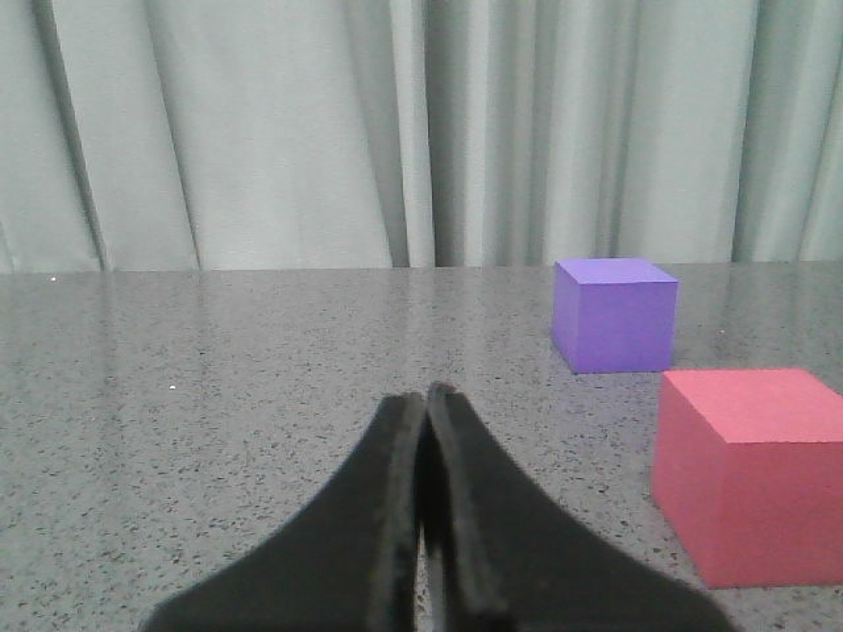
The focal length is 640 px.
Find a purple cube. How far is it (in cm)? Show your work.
Pixel: (613, 303)
Edges: (553, 315), (673, 315)
Size in the image = 673 - 553 = 120 px
True size ≈ 7.9 cm
Depth = focal length · true size / size in the image = 640 · 7.9 / 120 = 42.1 cm
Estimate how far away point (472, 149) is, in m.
0.645
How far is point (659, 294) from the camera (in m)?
0.398
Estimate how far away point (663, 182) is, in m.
0.662
